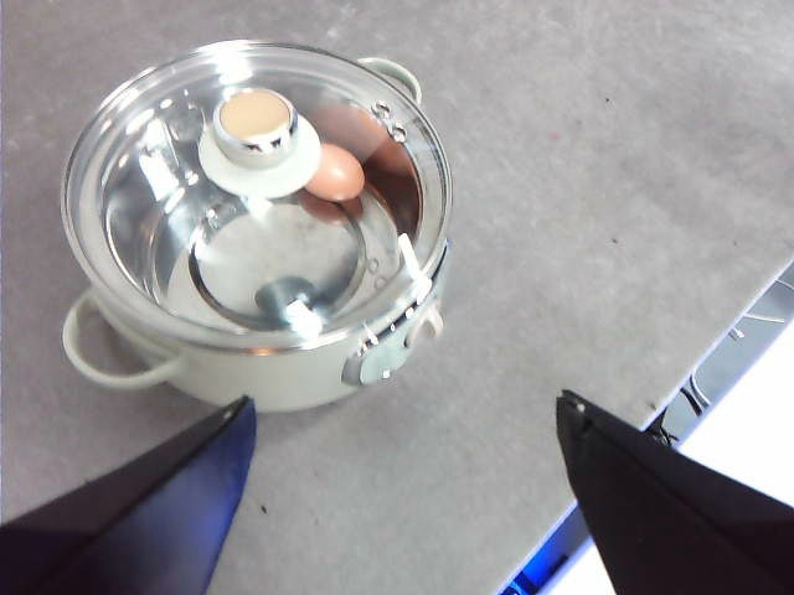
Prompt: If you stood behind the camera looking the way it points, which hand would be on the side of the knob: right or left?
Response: left

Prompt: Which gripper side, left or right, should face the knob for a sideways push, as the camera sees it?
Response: left

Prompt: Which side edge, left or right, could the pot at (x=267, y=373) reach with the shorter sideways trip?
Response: left

